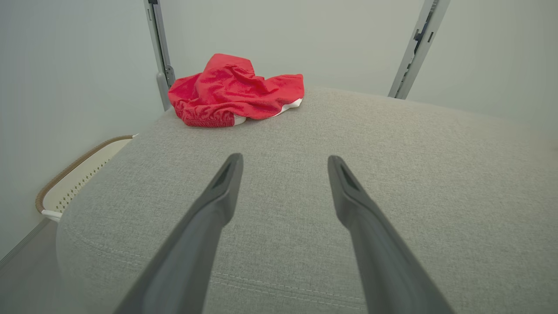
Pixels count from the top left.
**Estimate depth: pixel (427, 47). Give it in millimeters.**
Around 764 millimeters.

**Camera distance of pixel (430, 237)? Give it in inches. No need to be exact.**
Around 9 inches.

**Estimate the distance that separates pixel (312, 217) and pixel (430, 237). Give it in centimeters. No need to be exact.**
Around 13 centimeters.

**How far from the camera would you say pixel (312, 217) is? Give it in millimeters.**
Around 235 millimeters.

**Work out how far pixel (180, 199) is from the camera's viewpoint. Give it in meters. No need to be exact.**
Around 0.24 meters.

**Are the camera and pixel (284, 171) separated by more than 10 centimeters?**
Yep.

